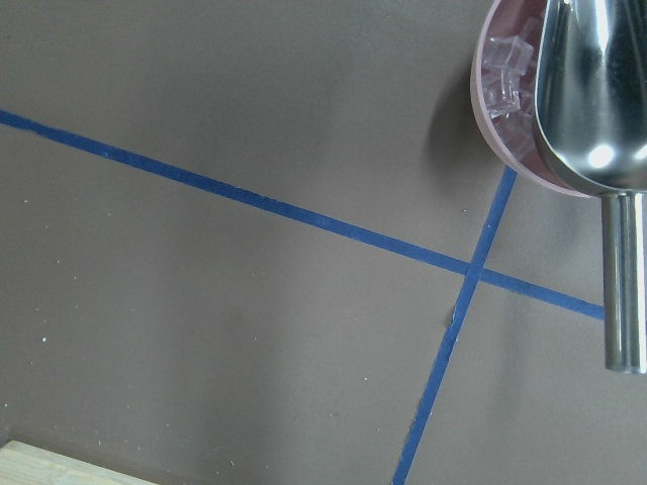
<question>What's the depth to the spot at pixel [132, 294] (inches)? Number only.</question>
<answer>13.9</answer>
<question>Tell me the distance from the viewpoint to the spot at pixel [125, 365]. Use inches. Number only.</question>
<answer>14.1</answer>
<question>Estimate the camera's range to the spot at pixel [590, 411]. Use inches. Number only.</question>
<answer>14.2</answer>
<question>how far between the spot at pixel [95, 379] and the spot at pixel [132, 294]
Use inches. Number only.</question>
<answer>2.9</answer>
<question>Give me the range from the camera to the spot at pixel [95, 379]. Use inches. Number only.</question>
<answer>14.2</answer>
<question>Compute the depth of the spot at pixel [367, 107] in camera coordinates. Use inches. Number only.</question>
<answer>13.5</answer>
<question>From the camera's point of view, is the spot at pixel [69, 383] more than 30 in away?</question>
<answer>No</answer>
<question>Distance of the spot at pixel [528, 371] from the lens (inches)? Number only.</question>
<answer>14.1</answer>
